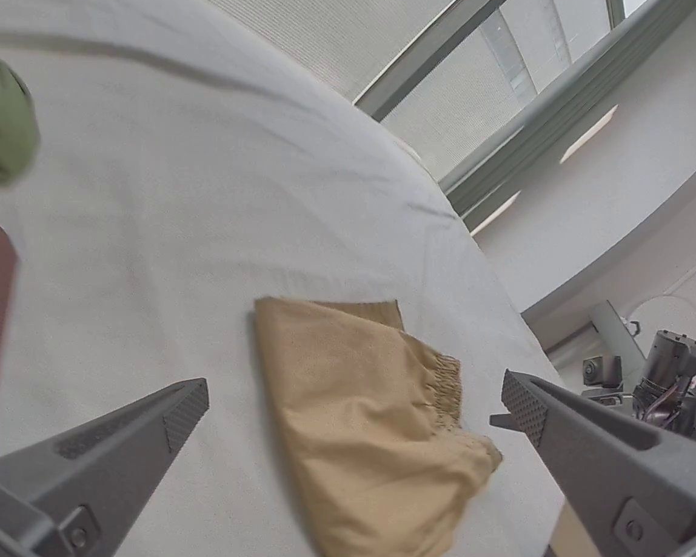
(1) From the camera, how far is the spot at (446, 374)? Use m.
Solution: approx. 0.364 m
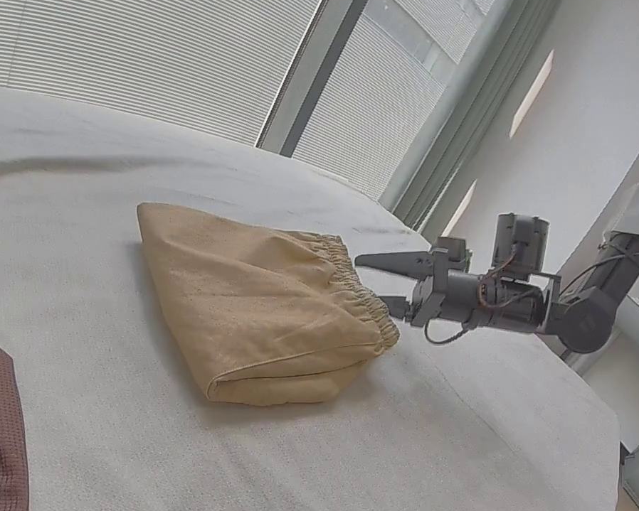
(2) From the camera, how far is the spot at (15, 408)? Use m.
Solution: approx. 0.151 m
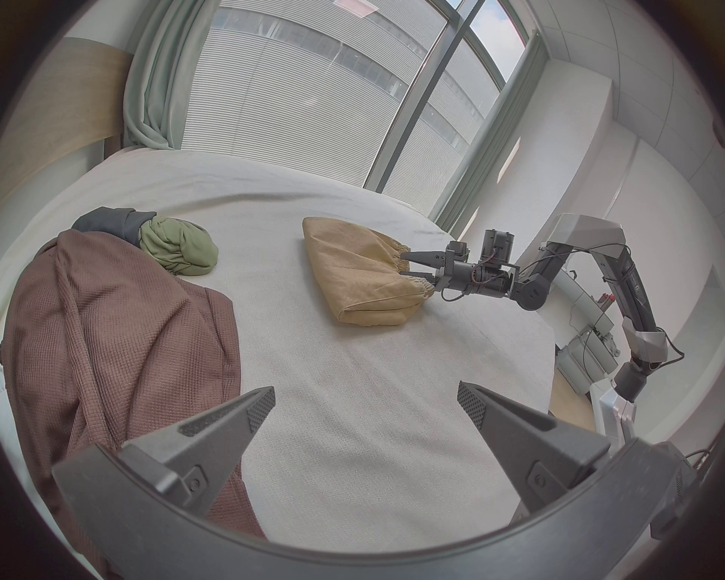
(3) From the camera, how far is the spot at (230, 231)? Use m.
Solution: approx. 0.313 m
